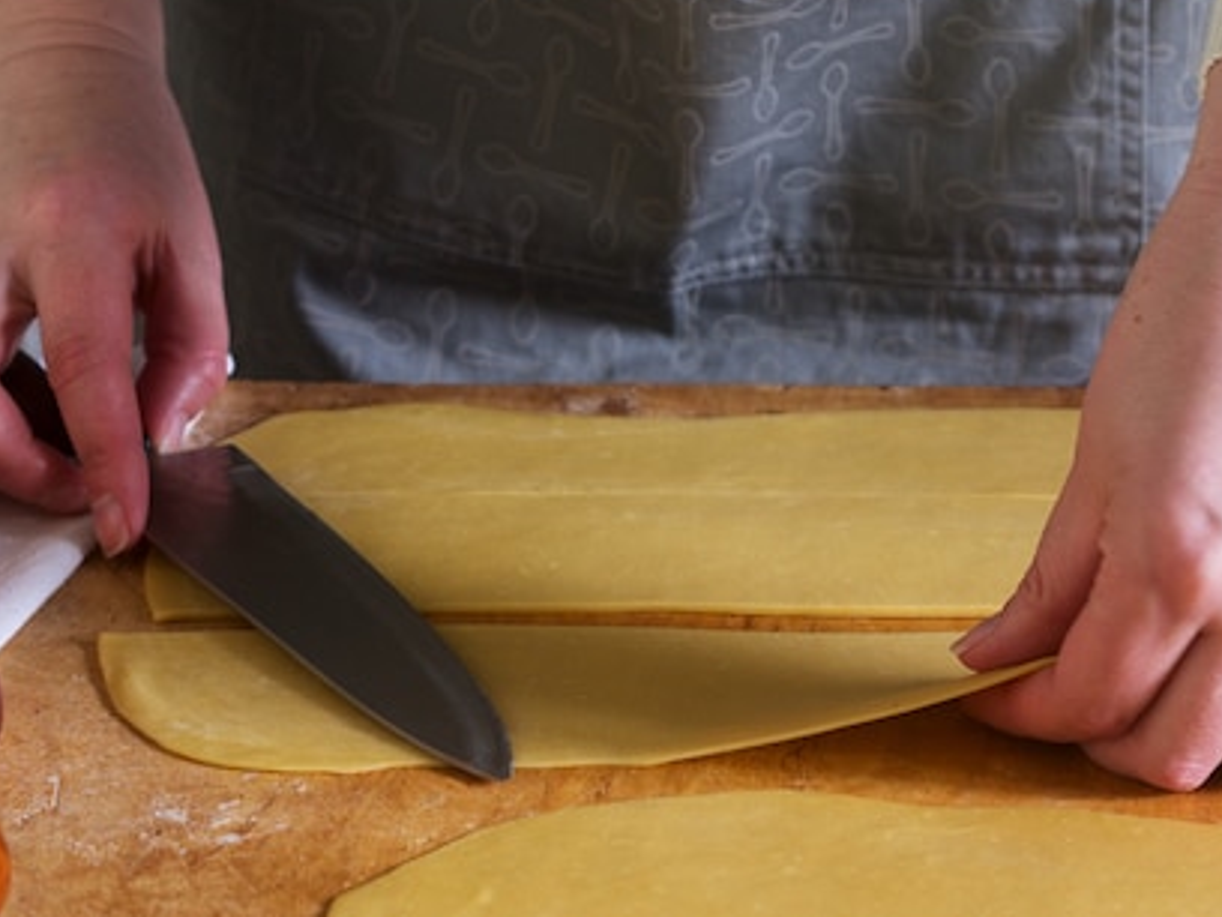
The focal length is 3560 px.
As seen in the photo, which lies farther from the camera: the spot at pixel (130, 684) or the spot at pixel (408, 40)?
a) the spot at pixel (130, 684) b) the spot at pixel (408, 40)
b

I want the one farther from the camera, the spot at pixel (1040, 256) or the knife at (304, 588).
a) the knife at (304, 588) b) the spot at pixel (1040, 256)
b

What's the depth to the spot at pixel (67, 549)?
a) 185.7 cm b) 358.8 cm c) 693.3 cm d) 96.1 cm
d

